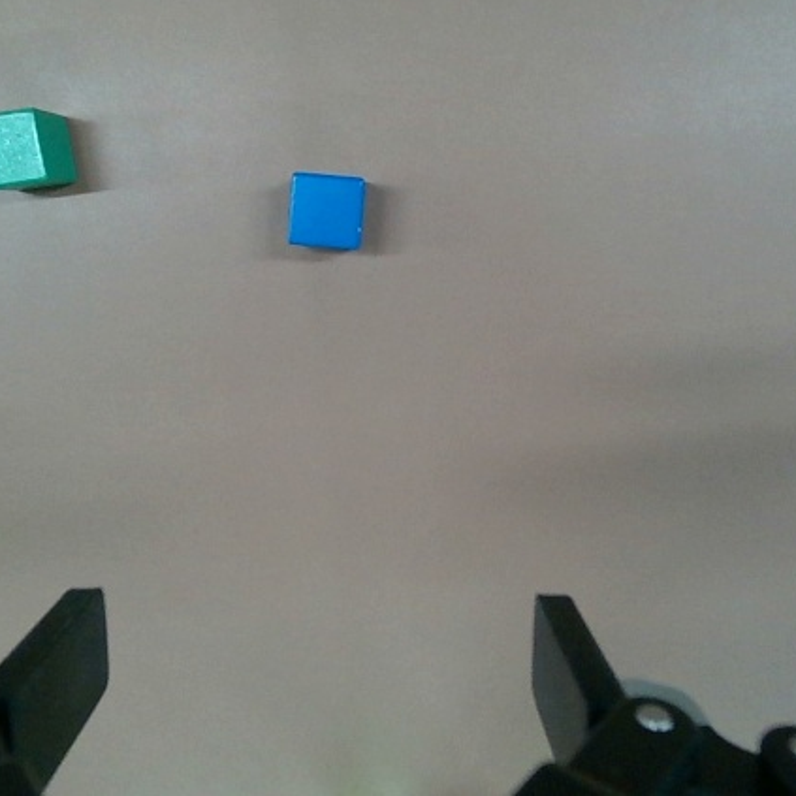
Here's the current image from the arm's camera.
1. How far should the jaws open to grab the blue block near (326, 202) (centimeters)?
~4.9 centimeters.
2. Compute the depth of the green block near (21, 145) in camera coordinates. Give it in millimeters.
~501 millimeters.
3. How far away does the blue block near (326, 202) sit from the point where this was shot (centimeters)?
~49.6 centimeters.
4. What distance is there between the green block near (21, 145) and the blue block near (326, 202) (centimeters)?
~21.6 centimeters.
